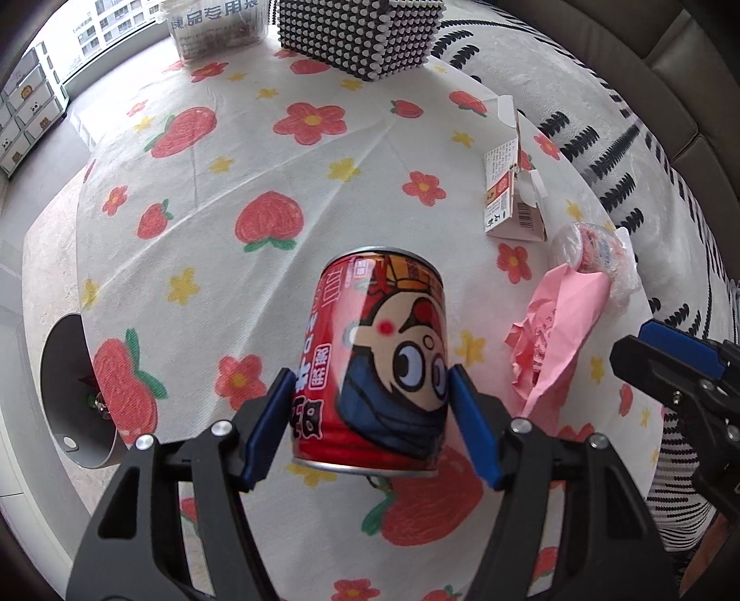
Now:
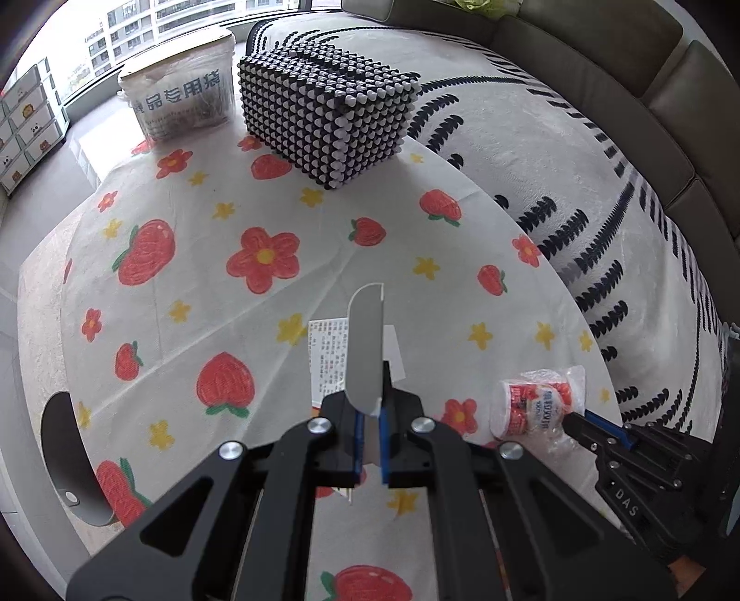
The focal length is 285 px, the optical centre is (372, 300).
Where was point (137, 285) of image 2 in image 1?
[173, 154]
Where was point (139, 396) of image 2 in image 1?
[164, 250]
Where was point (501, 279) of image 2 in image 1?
[529, 160]
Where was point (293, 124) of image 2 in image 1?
[335, 28]
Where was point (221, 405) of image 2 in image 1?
[263, 240]
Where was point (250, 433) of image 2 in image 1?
[296, 265]
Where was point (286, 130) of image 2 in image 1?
[327, 34]
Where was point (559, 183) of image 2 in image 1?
[570, 104]
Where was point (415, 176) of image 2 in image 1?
[442, 80]
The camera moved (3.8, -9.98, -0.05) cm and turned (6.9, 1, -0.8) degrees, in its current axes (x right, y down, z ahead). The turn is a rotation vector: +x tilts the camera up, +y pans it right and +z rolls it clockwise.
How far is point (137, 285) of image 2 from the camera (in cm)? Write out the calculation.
Same point in image 1: (173, 154)
Lens distortion: too large to triangulate
Estimated depth ≈ 20.3 cm
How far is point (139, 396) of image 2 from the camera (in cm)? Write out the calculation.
Same point in image 1: (164, 250)
Lens distortion: too large to triangulate
Estimated depth ≈ 16.8 cm
